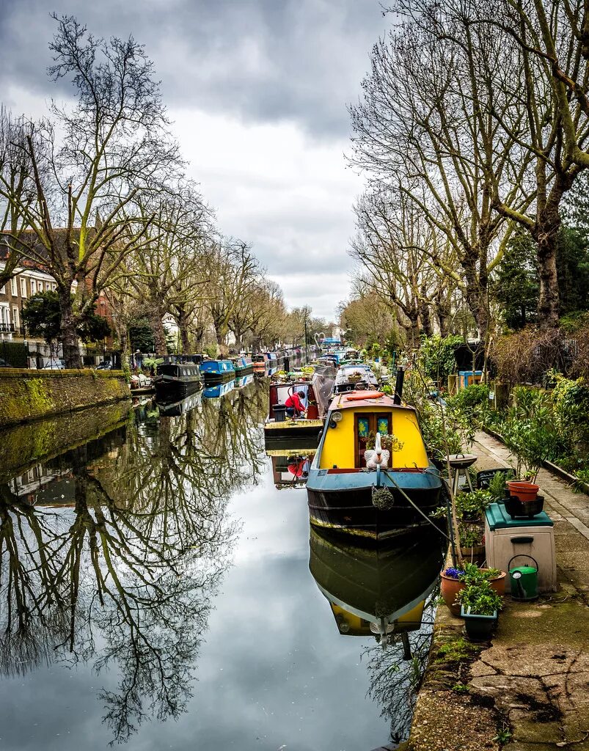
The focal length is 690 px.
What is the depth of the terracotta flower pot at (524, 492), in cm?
736.3
